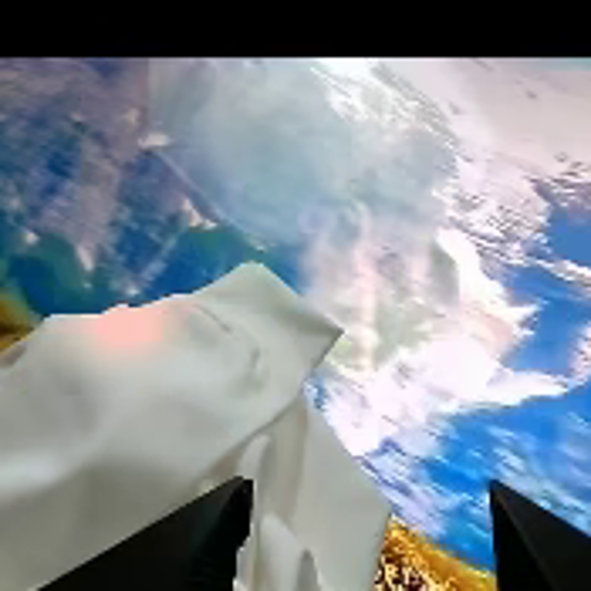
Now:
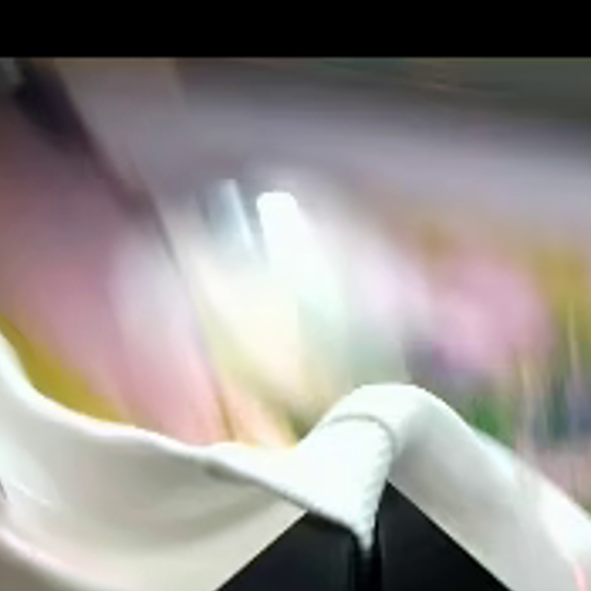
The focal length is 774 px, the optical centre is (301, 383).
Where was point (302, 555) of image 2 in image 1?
on the gripper
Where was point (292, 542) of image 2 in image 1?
on the gripper
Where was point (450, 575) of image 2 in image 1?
on the gripper
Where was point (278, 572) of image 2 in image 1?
on the gripper
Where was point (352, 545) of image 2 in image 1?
on the gripper
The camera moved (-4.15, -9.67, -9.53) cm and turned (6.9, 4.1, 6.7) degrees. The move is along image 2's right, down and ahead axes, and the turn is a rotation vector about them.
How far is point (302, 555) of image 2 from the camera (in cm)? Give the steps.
Same point in image 1: it moves with the camera, so can't triangulate
Depth ≈ 12.4 cm
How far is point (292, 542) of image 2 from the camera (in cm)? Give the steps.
Same point in image 1: it moves with the camera, so can't triangulate
Depth ≈ 13.0 cm
